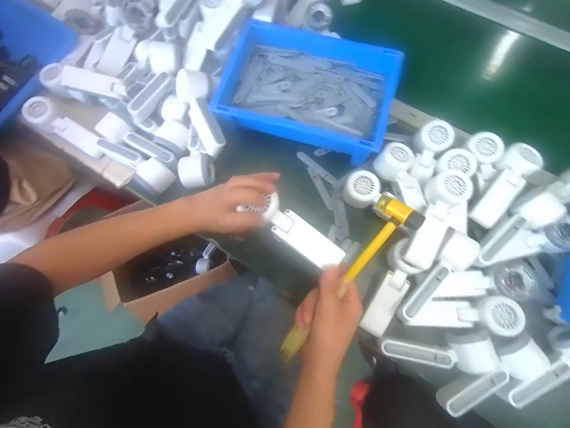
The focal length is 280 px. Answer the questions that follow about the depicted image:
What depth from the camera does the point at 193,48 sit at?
0.524 m

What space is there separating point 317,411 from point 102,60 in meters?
0.698

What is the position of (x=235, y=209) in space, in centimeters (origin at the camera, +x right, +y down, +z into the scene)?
(-6.4, -0.6, 36.7)

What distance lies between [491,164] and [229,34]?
528 millimetres

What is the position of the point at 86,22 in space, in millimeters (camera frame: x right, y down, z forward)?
(-427, -412, 605)

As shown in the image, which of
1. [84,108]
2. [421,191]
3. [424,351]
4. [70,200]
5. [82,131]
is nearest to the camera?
[424,351]

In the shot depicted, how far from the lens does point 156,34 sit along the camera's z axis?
1.843 feet

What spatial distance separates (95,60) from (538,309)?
925 mm

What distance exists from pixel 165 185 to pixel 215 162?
0.114m

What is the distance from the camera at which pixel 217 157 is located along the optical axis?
0.517 metres

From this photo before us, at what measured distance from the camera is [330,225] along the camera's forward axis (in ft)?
1.675

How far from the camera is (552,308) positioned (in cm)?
43.8

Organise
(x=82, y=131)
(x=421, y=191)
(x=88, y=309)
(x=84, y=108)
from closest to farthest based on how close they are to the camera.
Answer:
1. (x=421, y=191)
2. (x=82, y=131)
3. (x=84, y=108)
4. (x=88, y=309)

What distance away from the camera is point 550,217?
43.7 cm

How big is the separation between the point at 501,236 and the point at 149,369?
25.40 inches

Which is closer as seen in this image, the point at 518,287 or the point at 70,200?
the point at 518,287

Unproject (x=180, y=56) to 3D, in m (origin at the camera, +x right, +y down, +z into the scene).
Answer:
(-0.195, -0.291, 0.521)

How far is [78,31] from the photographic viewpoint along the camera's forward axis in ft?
1.996

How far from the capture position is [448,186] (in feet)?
1.436

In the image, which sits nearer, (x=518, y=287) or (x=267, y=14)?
(x=518, y=287)

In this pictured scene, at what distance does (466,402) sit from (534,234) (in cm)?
28.6

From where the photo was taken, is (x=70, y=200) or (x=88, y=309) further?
(x=88, y=309)

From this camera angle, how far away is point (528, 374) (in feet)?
1.324
